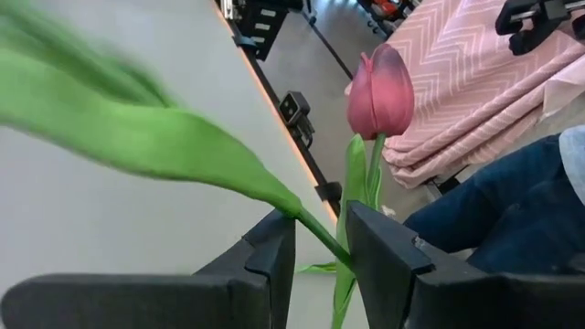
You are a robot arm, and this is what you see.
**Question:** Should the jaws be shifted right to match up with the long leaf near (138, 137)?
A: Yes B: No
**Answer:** B

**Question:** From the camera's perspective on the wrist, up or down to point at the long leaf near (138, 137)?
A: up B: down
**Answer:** A

